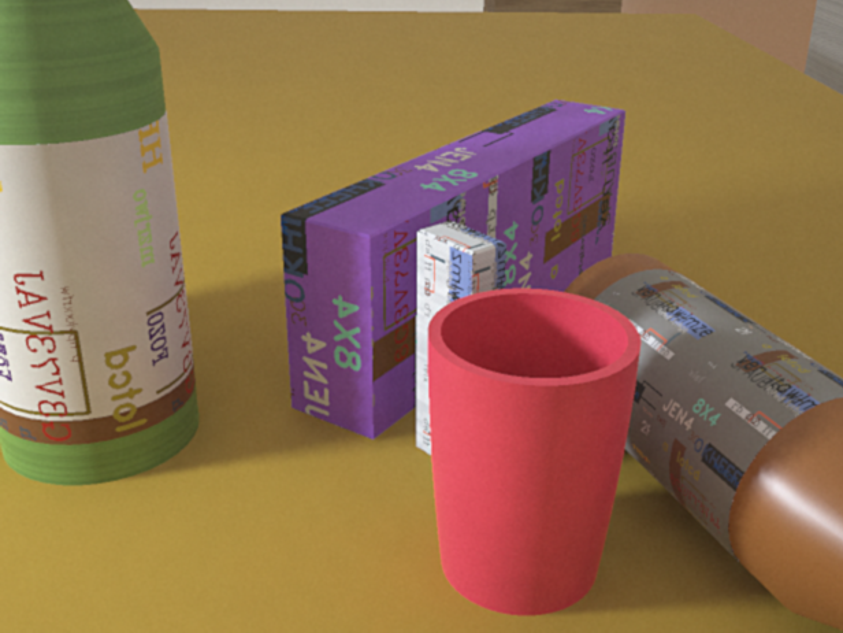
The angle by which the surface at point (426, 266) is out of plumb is 0°.
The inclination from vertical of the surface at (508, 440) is 2°.
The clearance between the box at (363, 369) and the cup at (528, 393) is 47mm.
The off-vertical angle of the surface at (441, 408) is 2°.
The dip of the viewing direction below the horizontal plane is 26°.
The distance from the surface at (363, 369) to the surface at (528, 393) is 106mm.
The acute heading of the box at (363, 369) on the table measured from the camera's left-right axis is 56°.
